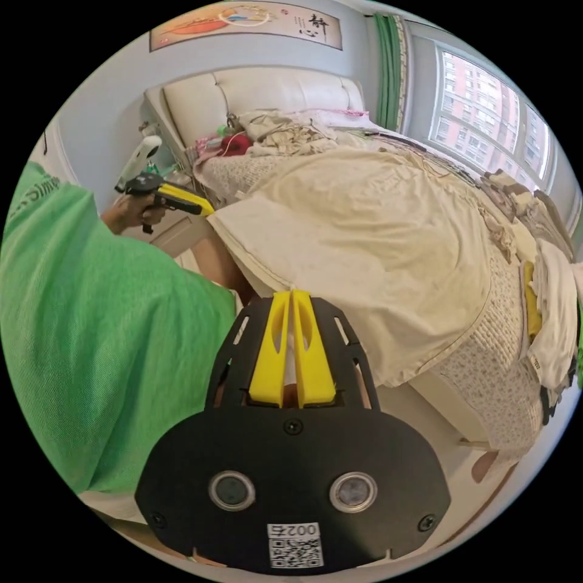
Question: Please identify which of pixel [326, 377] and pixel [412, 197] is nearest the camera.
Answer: Should be pixel [326, 377].

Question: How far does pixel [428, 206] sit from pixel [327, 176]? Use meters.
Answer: Close to 0.314 m.

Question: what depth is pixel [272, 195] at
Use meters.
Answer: I'd estimate 0.474 m.

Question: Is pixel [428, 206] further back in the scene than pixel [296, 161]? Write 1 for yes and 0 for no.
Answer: 0

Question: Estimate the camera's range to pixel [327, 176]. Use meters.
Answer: It's roughly 0.424 m from the lens.

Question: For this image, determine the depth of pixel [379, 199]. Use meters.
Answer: Approximately 0.367 m.

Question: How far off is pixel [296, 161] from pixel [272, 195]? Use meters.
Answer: It's about 0.162 m.

